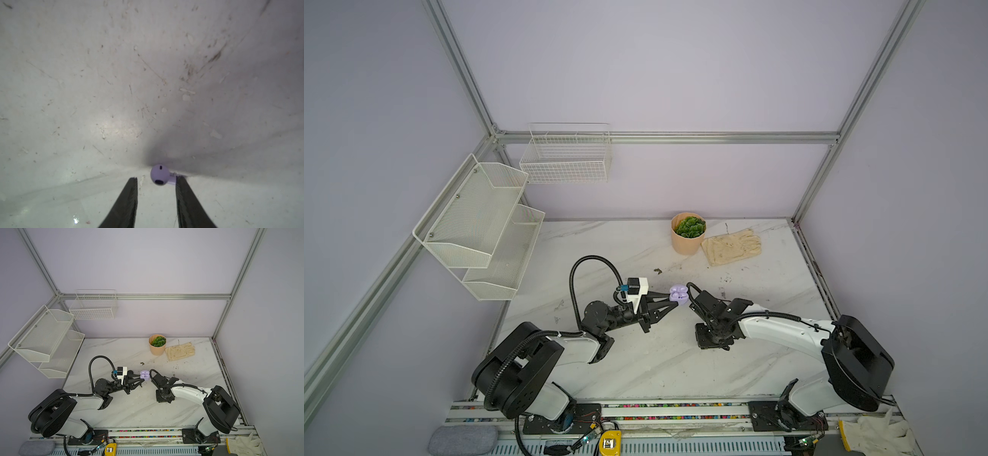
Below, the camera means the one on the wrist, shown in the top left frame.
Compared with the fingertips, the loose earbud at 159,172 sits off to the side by 0.4 cm right.
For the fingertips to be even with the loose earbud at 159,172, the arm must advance 1.1 cm.
